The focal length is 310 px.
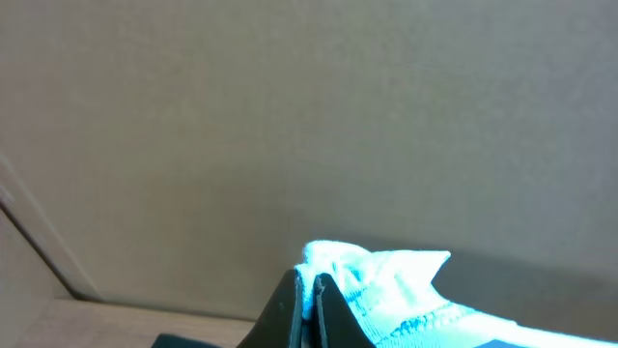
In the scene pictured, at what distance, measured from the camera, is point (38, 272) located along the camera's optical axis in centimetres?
55.6

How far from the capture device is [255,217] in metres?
0.393

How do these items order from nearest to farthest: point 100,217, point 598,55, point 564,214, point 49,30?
point 598,55 → point 49,30 → point 564,214 → point 100,217

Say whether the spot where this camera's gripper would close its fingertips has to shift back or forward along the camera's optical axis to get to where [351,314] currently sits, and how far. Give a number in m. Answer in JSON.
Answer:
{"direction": "back", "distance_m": 0.028}

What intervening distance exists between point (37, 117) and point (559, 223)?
1.927 ft

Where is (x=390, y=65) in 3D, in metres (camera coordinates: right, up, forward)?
(0.064, 0.087, 0.248)

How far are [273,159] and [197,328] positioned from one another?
1.477ft

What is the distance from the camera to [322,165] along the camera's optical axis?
32.5cm

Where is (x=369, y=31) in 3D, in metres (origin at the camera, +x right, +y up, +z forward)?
(0.044, 0.107, 0.234)

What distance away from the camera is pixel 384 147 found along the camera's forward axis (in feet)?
0.989

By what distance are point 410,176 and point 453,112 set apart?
79 mm

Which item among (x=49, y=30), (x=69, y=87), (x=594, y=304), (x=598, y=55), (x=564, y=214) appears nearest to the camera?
(x=598, y=55)

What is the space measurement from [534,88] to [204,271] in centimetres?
48.3

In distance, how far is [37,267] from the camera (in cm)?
54.8

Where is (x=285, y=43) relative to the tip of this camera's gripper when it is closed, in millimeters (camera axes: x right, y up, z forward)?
(-19, 137, 151)

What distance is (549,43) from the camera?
0.226 meters

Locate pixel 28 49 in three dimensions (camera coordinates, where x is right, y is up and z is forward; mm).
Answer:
(-255, 113, 282)

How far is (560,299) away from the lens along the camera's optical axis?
0.461 m

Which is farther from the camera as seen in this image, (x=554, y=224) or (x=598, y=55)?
(x=554, y=224)

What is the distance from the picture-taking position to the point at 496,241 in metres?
0.382

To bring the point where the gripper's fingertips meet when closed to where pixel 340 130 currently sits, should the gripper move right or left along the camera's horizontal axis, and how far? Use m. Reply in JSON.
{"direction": "right", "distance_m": 0.029}

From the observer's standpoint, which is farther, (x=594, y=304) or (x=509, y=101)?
(x=594, y=304)

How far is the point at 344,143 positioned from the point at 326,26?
108 millimetres

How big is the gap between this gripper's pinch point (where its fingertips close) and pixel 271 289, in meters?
0.452

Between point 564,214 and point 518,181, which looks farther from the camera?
point 564,214

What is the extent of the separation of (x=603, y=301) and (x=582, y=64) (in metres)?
0.413

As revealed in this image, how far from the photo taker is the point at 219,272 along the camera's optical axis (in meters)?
0.493
